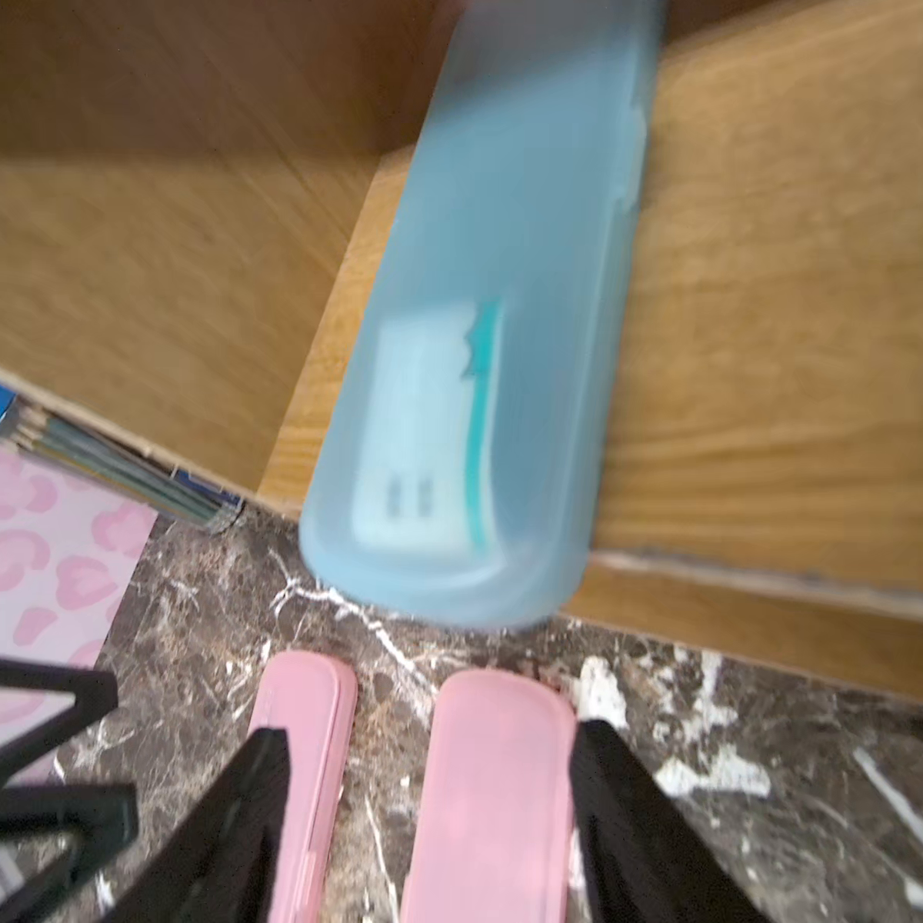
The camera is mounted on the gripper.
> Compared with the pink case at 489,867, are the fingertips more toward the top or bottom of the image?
Top.
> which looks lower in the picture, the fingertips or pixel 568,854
Pixel 568,854.
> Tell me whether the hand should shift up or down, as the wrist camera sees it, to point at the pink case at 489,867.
down
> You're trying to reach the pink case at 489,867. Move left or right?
right
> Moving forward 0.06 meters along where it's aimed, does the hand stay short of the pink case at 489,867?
Yes.
